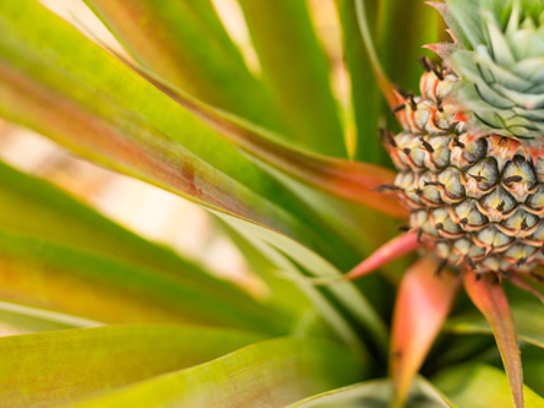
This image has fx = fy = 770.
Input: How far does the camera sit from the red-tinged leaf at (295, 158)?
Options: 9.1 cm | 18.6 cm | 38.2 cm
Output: 38.2 cm
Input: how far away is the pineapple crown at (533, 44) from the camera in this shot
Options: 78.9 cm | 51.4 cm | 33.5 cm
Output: 33.5 cm
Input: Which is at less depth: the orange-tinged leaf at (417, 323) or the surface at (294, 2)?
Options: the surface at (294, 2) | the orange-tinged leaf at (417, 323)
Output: the orange-tinged leaf at (417, 323)
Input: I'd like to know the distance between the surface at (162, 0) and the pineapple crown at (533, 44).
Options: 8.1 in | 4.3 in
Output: 8.1 in
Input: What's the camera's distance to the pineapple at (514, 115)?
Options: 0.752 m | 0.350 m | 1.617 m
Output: 0.350 m
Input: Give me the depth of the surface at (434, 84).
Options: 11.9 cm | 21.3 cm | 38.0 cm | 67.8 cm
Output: 38.0 cm
